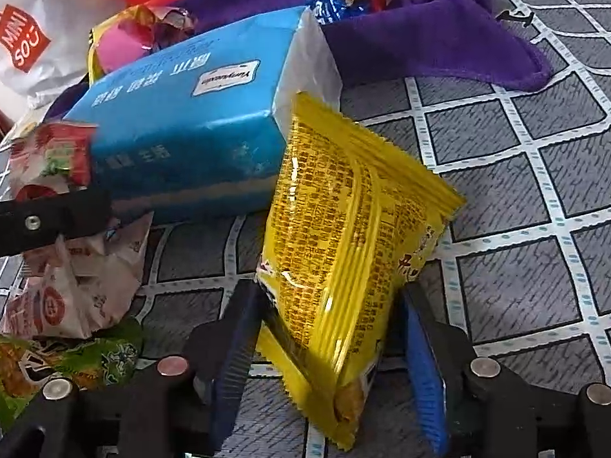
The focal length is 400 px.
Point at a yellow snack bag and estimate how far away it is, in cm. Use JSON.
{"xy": [349, 229], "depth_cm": 9.8}
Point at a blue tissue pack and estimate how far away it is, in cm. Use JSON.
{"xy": [194, 126], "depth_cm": 13.4}
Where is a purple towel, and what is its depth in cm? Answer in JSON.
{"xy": [426, 36], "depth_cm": 18.4}
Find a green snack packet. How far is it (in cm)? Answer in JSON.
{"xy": [53, 364], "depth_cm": 10.6}
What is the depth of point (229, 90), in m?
0.137
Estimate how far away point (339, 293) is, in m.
0.095
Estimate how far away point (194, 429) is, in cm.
6.3
